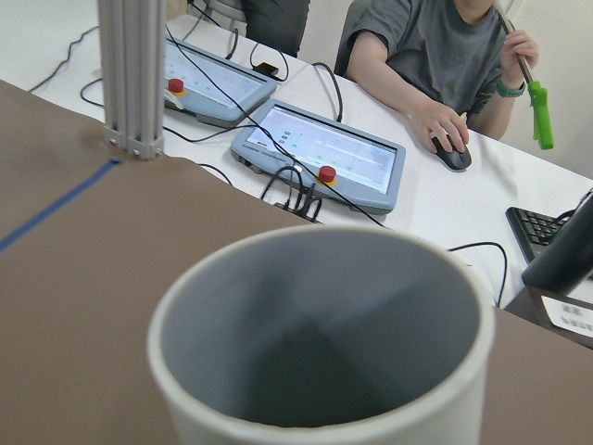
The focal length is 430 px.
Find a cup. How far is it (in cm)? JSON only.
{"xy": [306, 334], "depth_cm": 15.3}
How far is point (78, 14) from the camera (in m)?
1.01
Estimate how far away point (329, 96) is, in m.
1.02
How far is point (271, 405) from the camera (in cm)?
15.2
